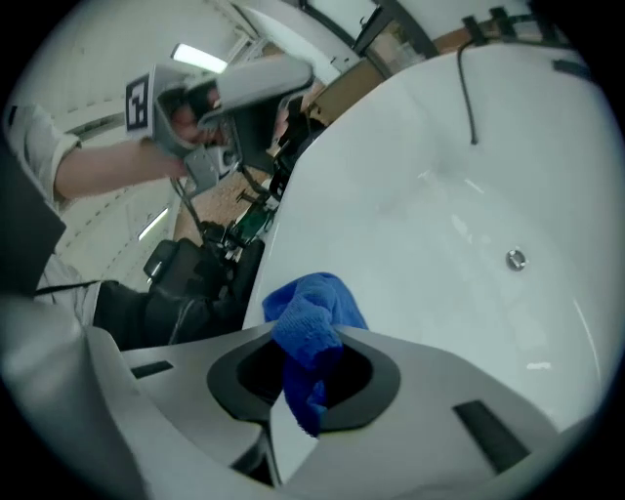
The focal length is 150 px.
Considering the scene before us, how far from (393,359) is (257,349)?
65mm

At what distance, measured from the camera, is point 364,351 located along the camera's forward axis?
0.205 feet

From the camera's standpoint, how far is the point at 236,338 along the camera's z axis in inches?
2.79

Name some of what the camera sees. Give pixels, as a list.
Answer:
- blue cloth [305,317]
- drain [517,259]

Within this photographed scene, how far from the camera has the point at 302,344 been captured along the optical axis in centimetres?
7.4

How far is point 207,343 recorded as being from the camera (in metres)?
0.061

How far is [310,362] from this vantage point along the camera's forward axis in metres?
0.070

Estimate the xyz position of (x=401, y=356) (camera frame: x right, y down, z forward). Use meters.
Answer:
(0.042, 0.049, 0.052)

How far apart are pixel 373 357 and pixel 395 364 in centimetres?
1.1

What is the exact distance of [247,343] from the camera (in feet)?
0.220

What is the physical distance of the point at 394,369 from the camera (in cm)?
4.5

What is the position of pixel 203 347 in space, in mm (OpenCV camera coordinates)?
(-54, 50, 57)

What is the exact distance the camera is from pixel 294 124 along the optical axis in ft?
2.943
